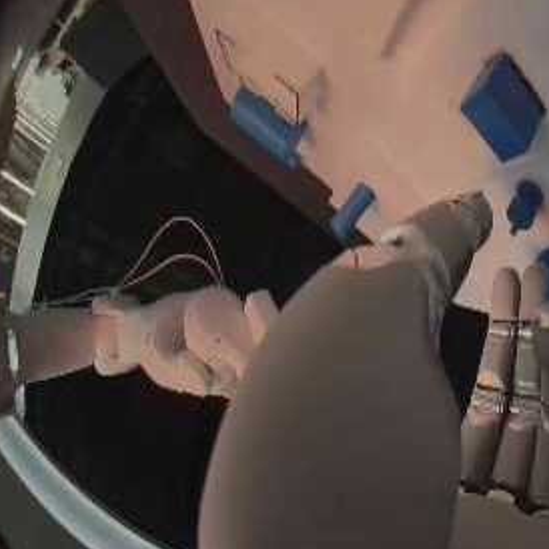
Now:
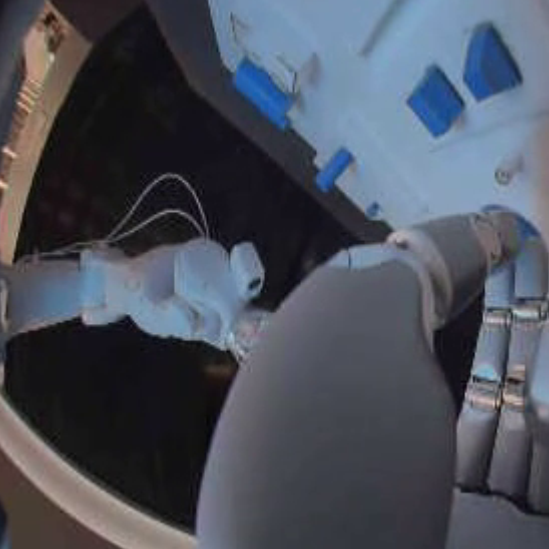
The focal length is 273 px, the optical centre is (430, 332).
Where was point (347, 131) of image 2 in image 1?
[367, 162]
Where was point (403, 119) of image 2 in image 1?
[443, 141]
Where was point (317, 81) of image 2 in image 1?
[326, 102]
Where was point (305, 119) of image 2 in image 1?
[316, 152]
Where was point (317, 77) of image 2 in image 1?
[326, 97]
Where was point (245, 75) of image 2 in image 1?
[242, 106]
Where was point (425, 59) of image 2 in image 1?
[486, 45]
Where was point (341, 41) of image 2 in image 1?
[355, 39]
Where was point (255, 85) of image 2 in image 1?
[255, 117]
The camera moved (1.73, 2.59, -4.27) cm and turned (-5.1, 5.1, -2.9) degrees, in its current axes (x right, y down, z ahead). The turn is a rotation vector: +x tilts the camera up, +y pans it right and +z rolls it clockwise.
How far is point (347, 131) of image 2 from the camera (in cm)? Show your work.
In image 1: (367, 162)
Lens distortion: too large to triangulate
Depth ≈ 21.3 cm
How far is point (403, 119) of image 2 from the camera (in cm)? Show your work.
In image 1: (443, 141)
Lens distortion: too large to triangulate
Depth ≈ 15.6 cm
